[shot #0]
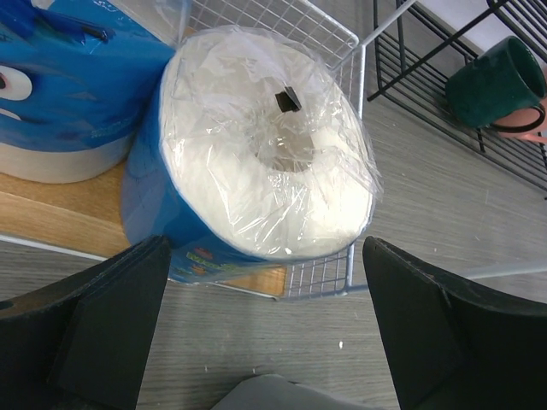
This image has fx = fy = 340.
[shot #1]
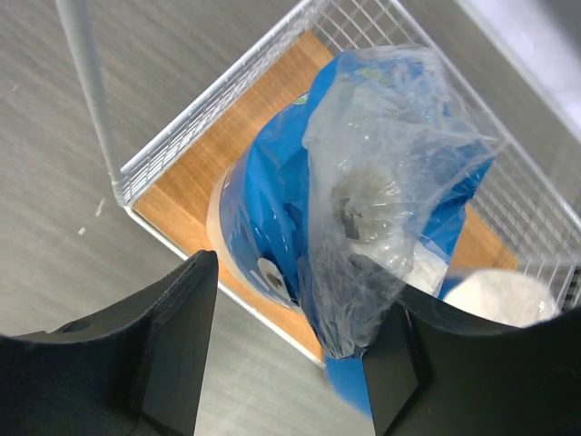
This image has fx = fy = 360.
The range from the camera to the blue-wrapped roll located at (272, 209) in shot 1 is 11.3 cm.
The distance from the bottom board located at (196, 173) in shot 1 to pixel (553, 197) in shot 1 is 38.5 cm.
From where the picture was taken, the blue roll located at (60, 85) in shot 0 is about 10.8 cm away.
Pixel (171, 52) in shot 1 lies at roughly 24.8 cm from the camera.
